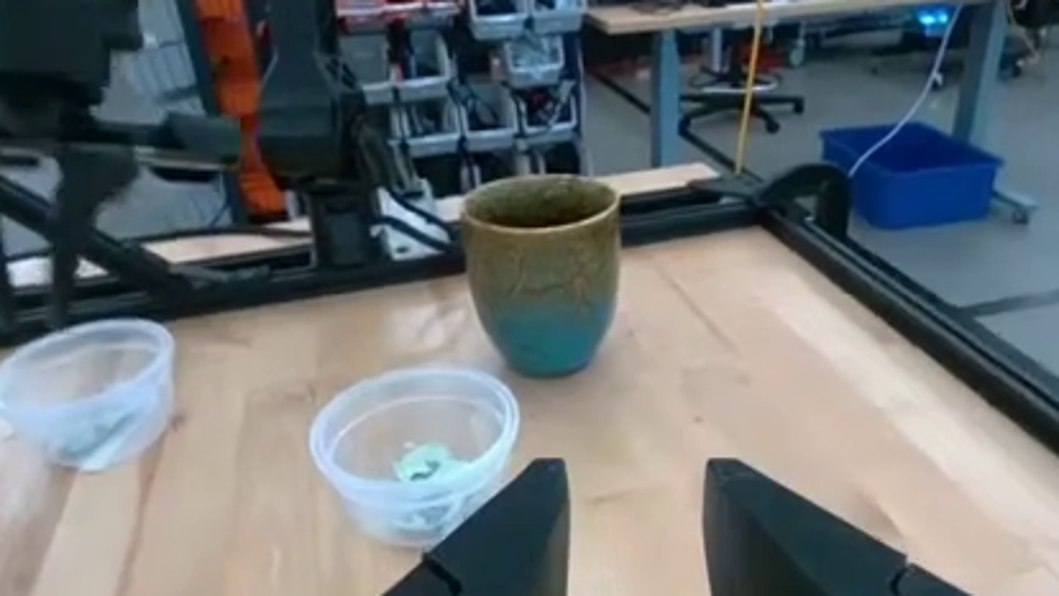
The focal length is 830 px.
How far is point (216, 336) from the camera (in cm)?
62.4
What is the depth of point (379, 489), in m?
0.387
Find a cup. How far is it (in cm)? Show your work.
Location: (543, 208)
Opposite edges: (539, 177), (539, 374)
Apparent span = 374 - 177 = 197 px
True span: about 13.3 cm
Distance from the camera = focal length * true span / apparent span = 830 * 13.3 / 197 = 56.0 cm
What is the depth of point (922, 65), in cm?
425.8
